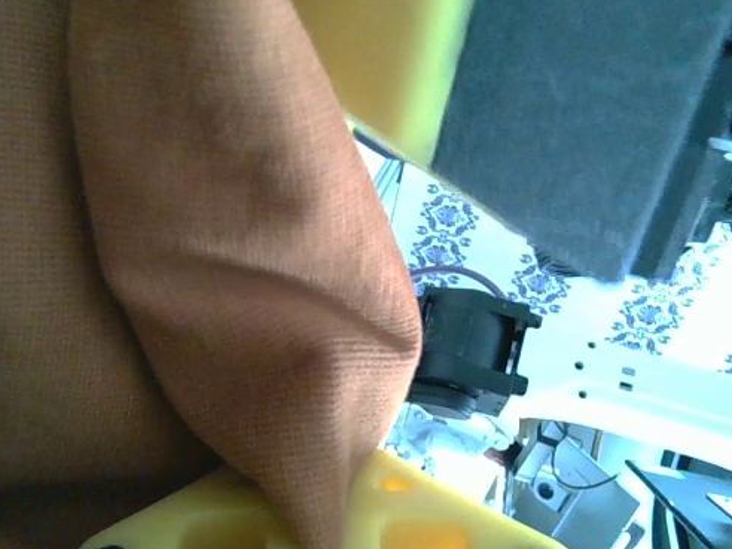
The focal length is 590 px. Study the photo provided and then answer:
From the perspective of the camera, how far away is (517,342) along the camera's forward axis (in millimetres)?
404

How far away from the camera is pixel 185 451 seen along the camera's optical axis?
3.34 inches

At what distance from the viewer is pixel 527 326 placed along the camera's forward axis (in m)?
0.407

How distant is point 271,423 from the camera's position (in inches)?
2.76

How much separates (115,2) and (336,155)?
2.9cm

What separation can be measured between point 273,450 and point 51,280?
0.035 metres

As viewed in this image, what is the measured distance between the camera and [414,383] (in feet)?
1.337

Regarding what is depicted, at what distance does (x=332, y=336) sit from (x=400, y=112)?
0.090 feet

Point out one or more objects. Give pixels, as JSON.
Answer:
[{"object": "cloth", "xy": [225, 209]}]

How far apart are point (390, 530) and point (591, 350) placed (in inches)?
13.85

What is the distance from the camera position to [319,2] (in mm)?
61

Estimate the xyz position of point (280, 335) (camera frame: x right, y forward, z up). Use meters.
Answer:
(-0.010, 0.071, -0.007)

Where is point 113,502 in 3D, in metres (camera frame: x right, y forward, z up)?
(-0.039, 0.087, -0.035)

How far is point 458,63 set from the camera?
63mm

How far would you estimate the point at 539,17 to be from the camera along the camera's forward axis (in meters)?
0.063
